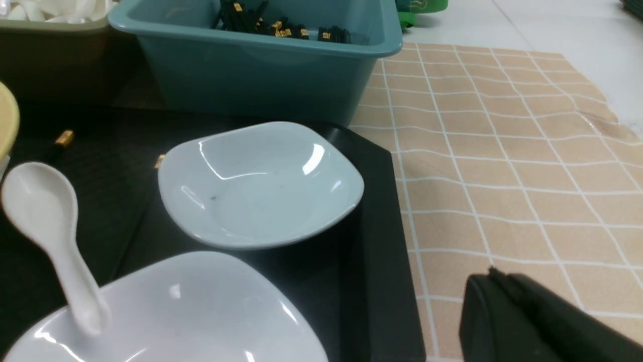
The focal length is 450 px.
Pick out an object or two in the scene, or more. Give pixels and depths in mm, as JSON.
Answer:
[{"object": "brown table", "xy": [502, 166], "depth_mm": 376}]

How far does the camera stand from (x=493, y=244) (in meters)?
0.303

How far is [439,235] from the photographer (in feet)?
1.008

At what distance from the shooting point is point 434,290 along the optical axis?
0.269m

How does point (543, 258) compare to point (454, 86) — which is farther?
point (454, 86)

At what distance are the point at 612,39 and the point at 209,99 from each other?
566 millimetres

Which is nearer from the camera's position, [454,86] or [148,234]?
[148,234]

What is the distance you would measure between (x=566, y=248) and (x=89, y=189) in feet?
1.081

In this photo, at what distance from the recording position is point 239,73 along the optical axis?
1.157 feet

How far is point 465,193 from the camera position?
345 millimetres

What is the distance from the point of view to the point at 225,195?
323 mm

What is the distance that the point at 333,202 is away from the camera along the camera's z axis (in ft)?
0.966

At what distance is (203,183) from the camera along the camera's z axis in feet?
1.047

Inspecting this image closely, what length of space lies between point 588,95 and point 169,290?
0.460m

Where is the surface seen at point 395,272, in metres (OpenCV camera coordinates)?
(0.034, 0.045, 0.244)

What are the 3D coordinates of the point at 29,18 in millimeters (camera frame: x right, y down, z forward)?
(-292, -165, 440)

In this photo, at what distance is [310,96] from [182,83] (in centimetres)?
10.2

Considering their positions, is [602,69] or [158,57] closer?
[158,57]
